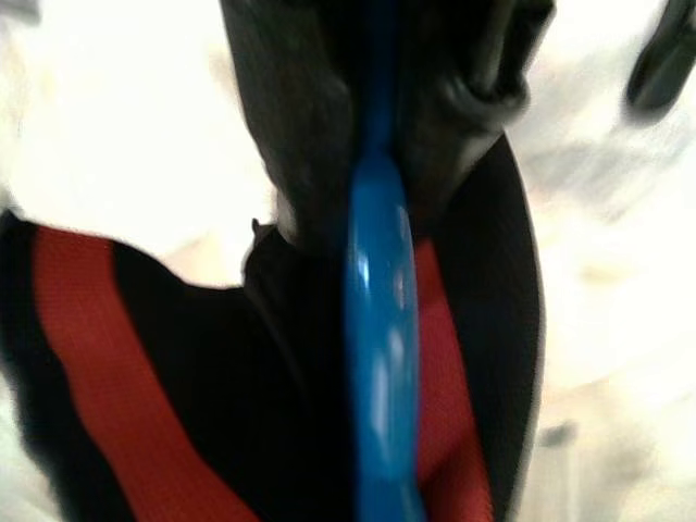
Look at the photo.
Of the spot at pixel x=457, y=384 and the spot at pixel x=146, y=196, the camera is closer to the spot at pixel x=457, y=384.
Comparing how far the spot at pixel x=161, y=56 and the spot at pixel x=435, y=208 are from the camera, the farther is the spot at pixel x=161, y=56.
The scene depth at the spot at pixel x=162, y=151 is 0.780 m.
Along the camera's viewing axis, the spot at pixel x=600, y=100 is 0.607 m out.
Going straight from the spot at pixel x=600, y=100 to the spot at pixel x=146, y=196 covers 0.770 m.
A string stretched from the spot at pixel x=162, y=151 to the spot at pixel x=457, y=384 would measure 0.817 m.
